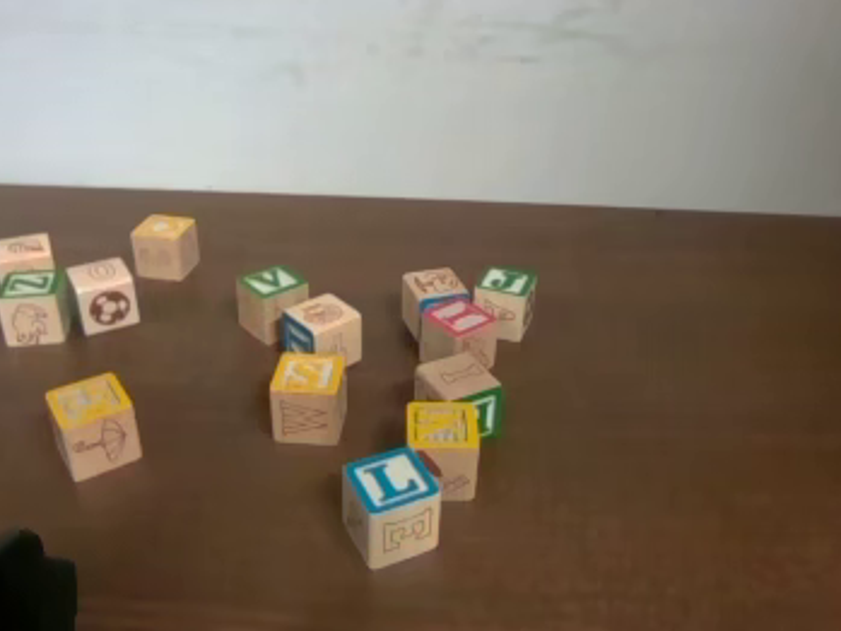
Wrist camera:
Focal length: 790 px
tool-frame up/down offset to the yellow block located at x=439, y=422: 12.1 centimeters down
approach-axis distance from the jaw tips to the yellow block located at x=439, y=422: 21.2 centimeters
